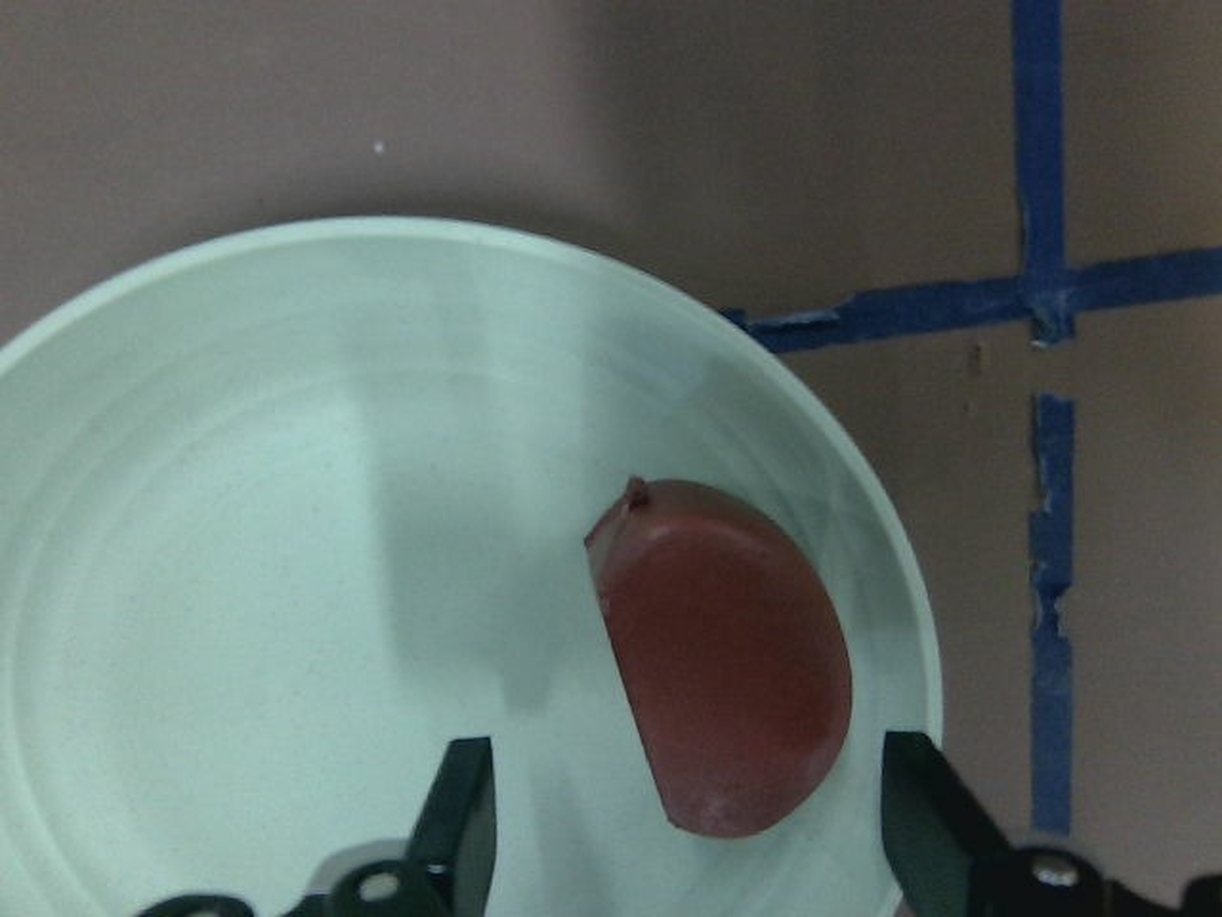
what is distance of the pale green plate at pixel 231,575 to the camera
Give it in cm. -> approximately 17.3 centimetres
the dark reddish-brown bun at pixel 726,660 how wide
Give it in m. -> approximately 0.038 metres
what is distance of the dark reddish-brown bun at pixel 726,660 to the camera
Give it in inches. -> approximately 5.8 inches
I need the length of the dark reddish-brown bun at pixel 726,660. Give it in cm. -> approximately 6.3 centimetres
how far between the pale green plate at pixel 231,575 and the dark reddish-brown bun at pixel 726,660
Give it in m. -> approximately 0.097 metres
